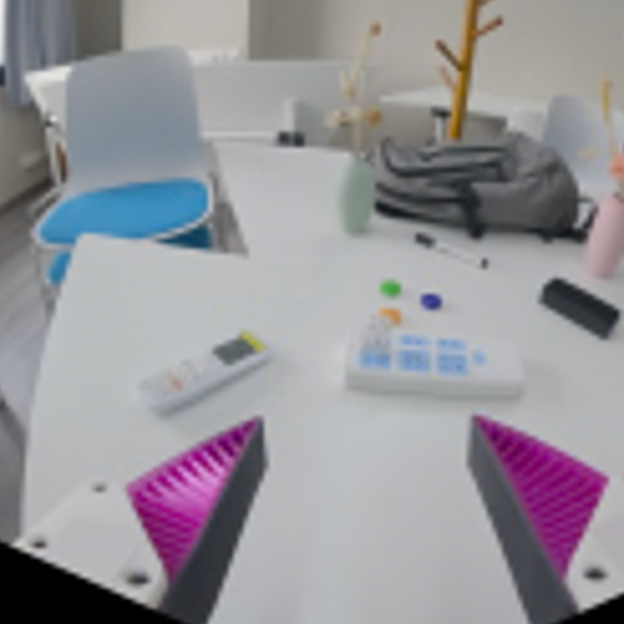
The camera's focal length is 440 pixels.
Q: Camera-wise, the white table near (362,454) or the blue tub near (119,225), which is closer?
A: the white table
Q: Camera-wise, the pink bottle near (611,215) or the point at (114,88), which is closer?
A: the pink bottle near (611,215)
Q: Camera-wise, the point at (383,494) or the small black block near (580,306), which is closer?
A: the point at (383,494)
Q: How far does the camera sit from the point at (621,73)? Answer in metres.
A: 2.080 m
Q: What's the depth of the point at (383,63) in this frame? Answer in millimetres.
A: 2509 mm
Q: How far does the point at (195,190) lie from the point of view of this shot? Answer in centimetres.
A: 110.3 cm
